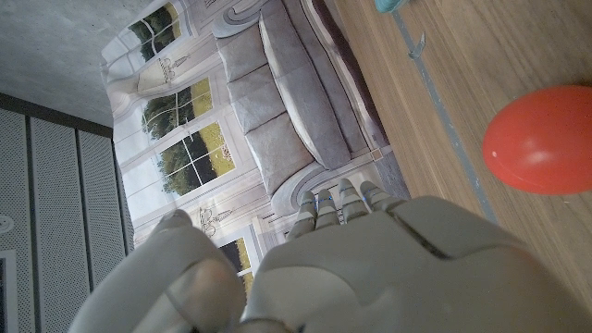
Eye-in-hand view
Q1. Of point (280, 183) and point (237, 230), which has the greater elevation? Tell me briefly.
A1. It's point (237, 230).

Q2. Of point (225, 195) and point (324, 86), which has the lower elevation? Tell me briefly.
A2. It's point (324, 86).

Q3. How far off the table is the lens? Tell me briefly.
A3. The camera is at 0.160 m.

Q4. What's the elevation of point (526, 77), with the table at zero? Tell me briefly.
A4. Its height is 0.000 m.

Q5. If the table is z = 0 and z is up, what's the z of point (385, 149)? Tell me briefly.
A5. It's 0.016 m up.

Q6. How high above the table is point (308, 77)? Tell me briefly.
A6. It's 0.135 m up.

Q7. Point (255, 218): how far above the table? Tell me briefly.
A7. It's 0.392 m up.

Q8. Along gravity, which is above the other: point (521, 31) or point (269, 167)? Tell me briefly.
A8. Point (269, 167) is higher.

